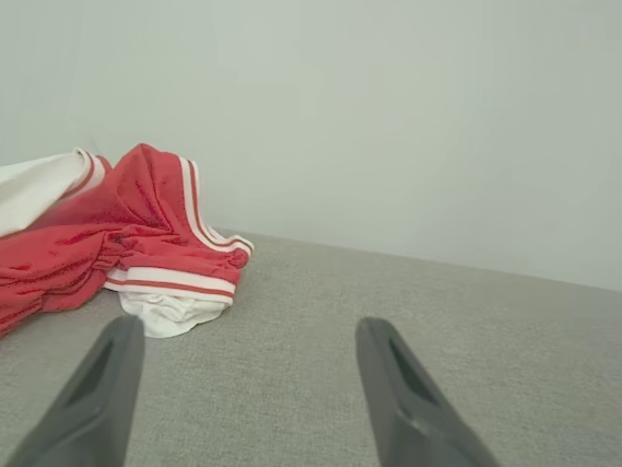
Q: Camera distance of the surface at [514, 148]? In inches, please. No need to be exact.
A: The distance from the camera to the surface at [514, 148] is 27 in.
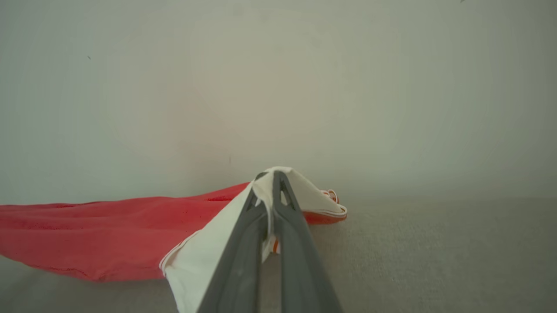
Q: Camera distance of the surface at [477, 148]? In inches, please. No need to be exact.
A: The distance from the camera to the surface at [477, 148] is 13 in.
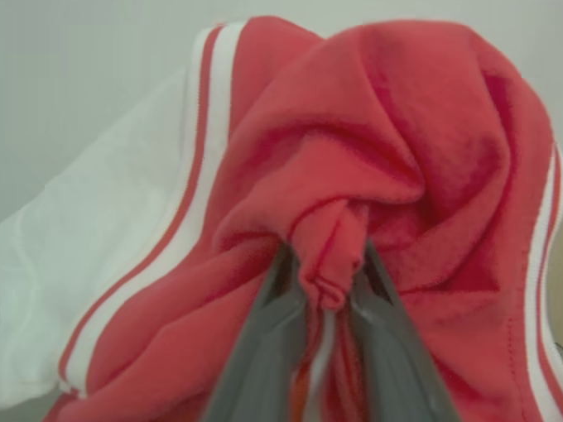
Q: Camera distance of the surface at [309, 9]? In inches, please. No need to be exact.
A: The distance from the camera to the surface at [309, 9] is 20 in.
